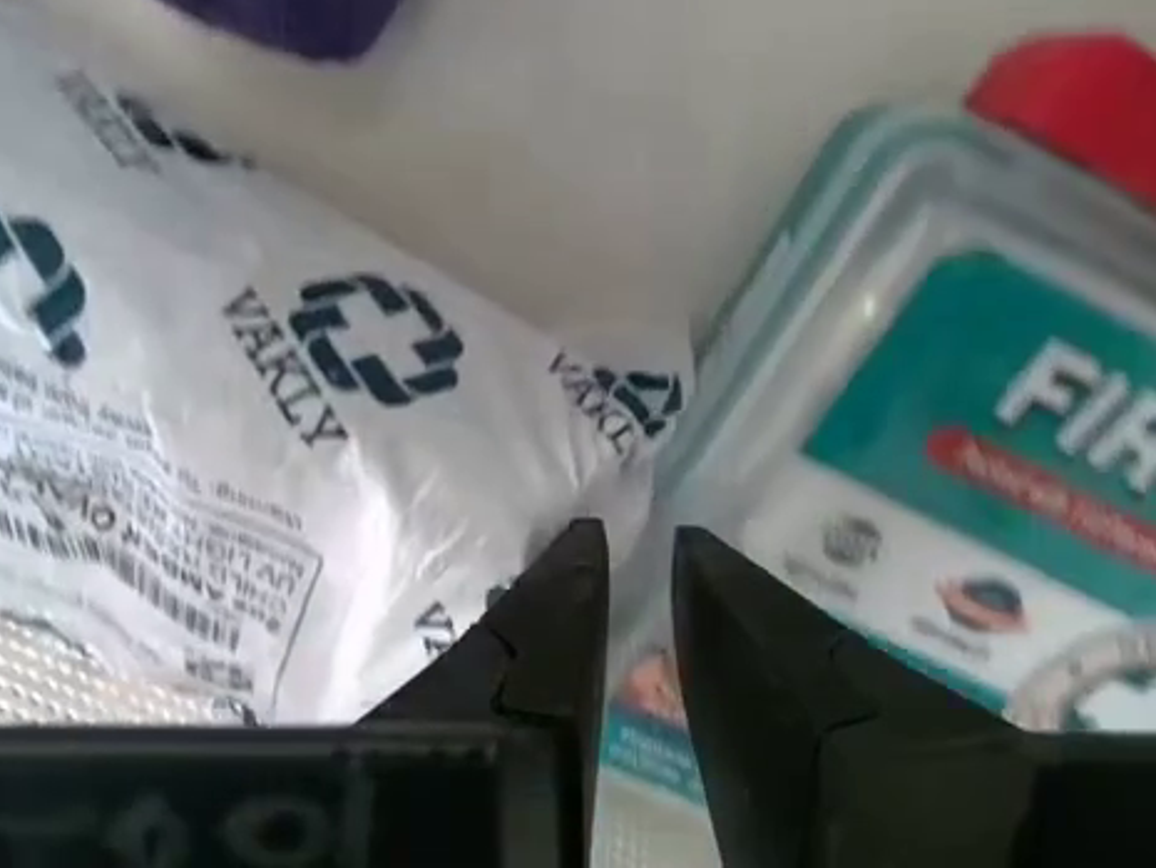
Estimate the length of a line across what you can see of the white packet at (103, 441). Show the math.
Actual size ≈ 8.4 cm
Opposite edges: (13, 608), (253, 167)
Apparent size = √((253 − 13)² + (608 − 167)²) = 502 px
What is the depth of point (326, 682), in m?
0.12
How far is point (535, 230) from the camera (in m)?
0.14
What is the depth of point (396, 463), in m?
0.11
